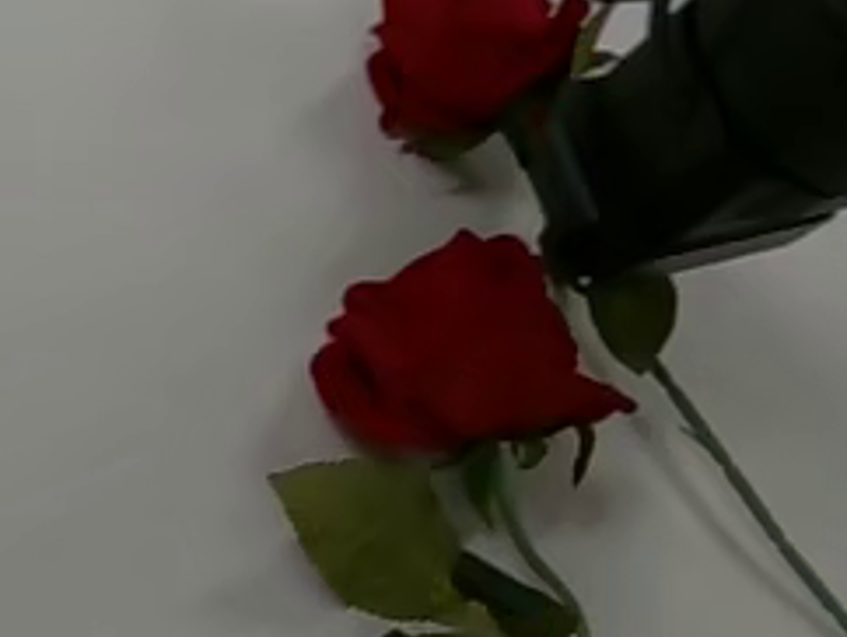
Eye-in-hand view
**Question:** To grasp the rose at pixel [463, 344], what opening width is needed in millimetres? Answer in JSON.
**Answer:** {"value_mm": 78}

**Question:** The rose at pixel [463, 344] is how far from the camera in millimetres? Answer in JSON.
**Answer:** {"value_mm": 413}

